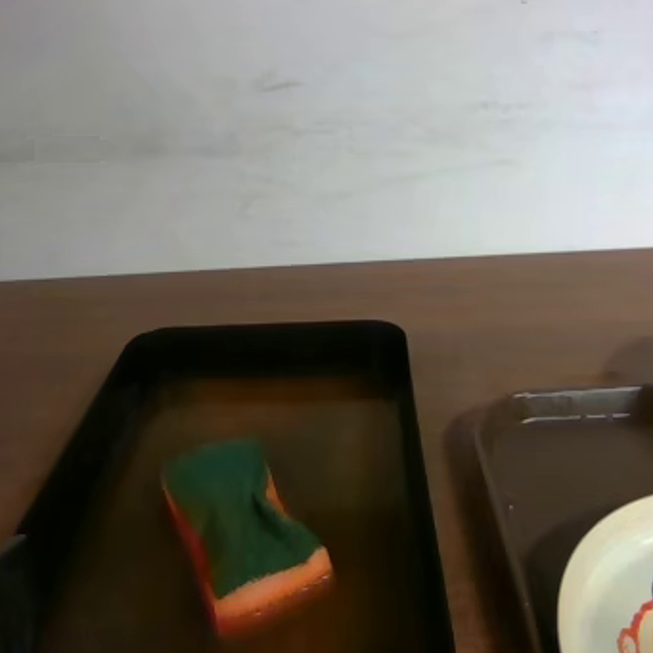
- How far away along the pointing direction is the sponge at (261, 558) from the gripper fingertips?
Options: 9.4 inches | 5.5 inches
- 5.5 inches
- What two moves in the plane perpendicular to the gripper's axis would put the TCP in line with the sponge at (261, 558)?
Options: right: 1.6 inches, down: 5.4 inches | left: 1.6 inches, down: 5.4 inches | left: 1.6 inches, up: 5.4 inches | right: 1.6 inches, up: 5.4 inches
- left: 1.6 inches, down: 5.4 inches
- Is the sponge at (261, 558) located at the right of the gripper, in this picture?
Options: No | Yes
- No
